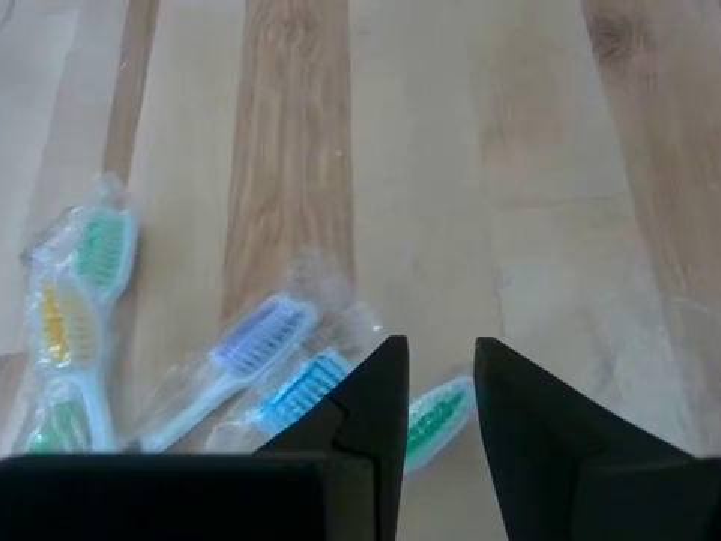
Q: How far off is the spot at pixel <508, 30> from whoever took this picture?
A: about 17.5 cm
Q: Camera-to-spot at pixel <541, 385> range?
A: about 7.7 cm
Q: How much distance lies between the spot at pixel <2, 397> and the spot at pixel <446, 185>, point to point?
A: about 16.6 cm
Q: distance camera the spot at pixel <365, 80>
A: about 18.4 cm
